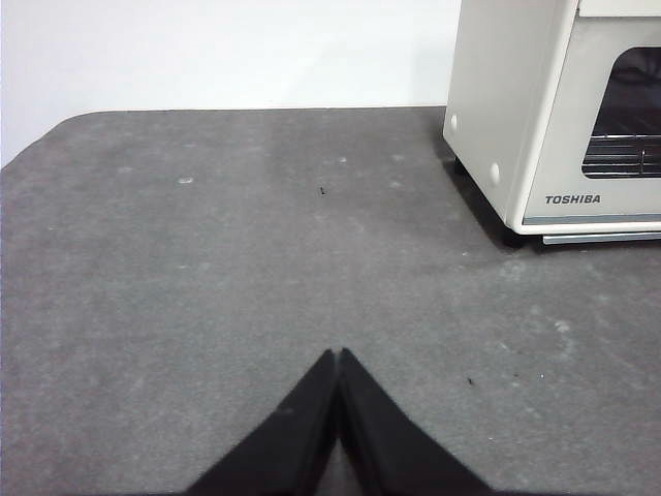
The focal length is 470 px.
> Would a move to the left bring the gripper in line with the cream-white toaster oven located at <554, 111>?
No
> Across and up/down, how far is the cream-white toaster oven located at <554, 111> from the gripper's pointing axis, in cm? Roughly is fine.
right: 14; up: 5
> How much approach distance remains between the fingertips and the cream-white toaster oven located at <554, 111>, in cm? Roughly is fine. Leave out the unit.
22
